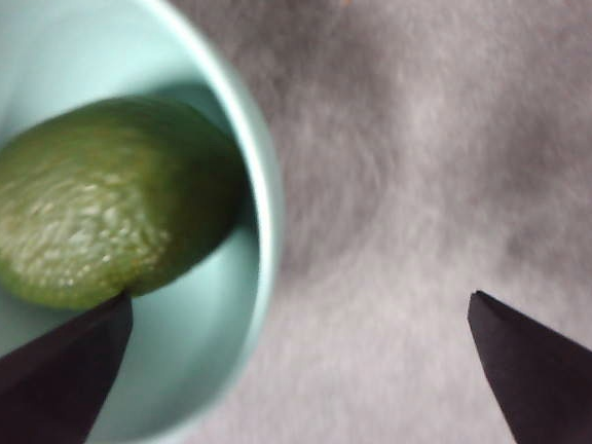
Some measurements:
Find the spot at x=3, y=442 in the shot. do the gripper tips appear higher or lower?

The gripper tips are higher in the shot.

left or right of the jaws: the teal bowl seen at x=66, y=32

Left, no doubt.

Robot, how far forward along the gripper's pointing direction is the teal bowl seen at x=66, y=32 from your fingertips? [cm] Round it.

3 cm forward.

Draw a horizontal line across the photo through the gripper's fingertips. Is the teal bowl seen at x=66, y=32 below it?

No.

